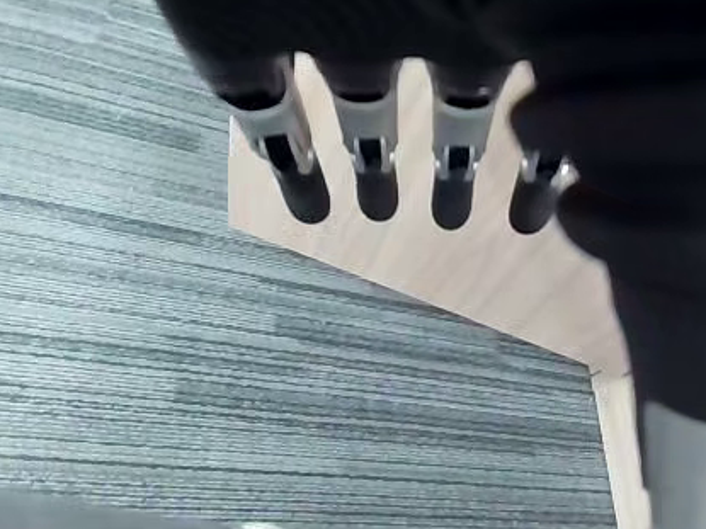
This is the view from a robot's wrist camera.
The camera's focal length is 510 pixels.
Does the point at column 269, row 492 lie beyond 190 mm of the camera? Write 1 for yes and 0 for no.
1
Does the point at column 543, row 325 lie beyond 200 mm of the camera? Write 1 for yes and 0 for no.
1
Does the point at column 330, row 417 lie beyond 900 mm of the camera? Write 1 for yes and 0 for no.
0
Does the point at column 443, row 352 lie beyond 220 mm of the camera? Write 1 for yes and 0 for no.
1
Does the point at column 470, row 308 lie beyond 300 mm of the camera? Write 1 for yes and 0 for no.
1
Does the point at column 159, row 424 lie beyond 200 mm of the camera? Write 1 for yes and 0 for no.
1
